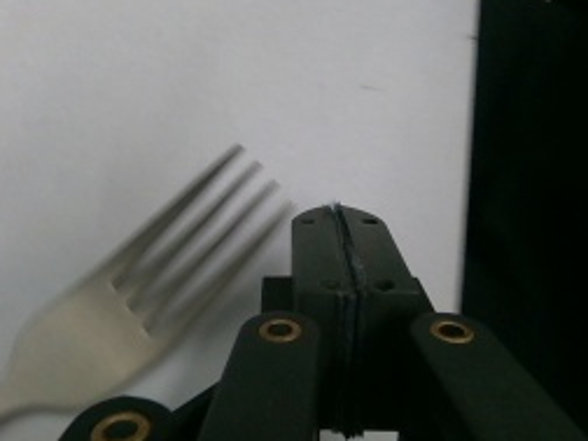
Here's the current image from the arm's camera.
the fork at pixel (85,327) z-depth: 102 mm
